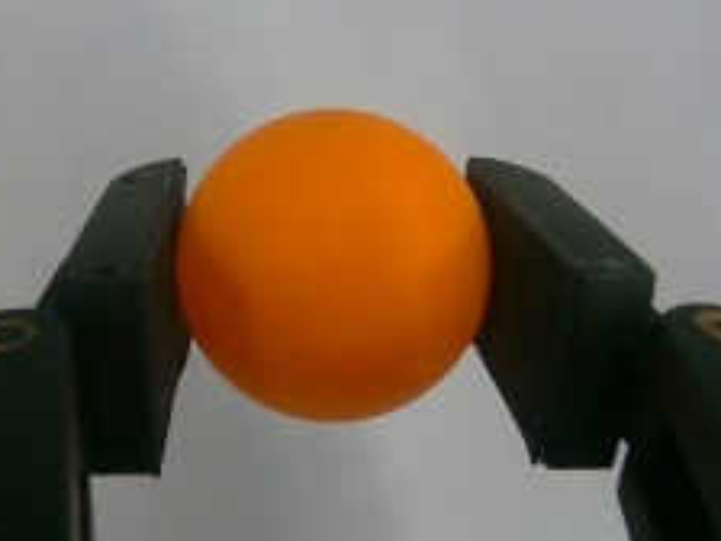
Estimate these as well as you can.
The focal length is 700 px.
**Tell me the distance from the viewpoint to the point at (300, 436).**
22.4 centimetres

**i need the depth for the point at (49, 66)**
22.0 centimetres

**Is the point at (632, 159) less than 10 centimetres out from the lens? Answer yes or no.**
no

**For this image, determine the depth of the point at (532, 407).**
9.0 centimetres

